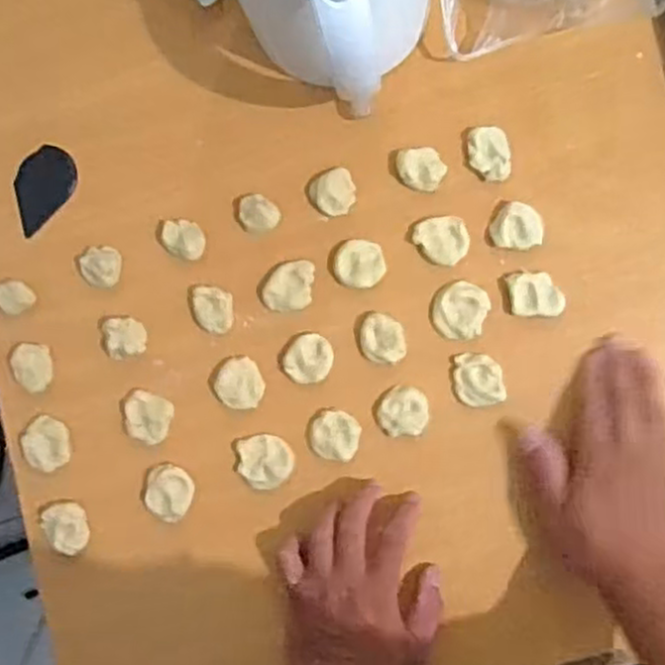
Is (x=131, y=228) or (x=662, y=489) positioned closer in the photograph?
(x=662, y=489)

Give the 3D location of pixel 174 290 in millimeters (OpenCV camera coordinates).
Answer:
(-131, -36, 625)

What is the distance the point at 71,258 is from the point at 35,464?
0.172 meters

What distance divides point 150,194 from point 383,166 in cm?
20.0

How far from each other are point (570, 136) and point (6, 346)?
0.496 metres

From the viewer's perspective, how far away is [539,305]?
23.11 inches

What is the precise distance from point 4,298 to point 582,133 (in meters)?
0.499

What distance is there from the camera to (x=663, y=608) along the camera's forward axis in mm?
490

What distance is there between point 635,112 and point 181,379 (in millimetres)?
429

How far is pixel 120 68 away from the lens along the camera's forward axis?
64.0 centimetres

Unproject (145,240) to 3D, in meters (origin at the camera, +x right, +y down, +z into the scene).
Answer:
(-0.158, -0.079, 0.631)

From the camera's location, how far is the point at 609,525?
0.534m

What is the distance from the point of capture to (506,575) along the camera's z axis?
599 millimetres

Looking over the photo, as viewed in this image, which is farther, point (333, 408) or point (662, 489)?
point (333, 408)

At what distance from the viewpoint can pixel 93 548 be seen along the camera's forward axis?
0.628 meters

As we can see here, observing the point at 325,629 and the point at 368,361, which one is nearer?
the point at 325,629

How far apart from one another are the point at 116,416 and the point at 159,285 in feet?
0.368

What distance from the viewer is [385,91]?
60.4cm

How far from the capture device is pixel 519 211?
587 mm

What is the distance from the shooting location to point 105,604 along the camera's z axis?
632 mm

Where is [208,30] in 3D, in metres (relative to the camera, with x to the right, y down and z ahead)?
(-0.109, -0.265, 0.636)
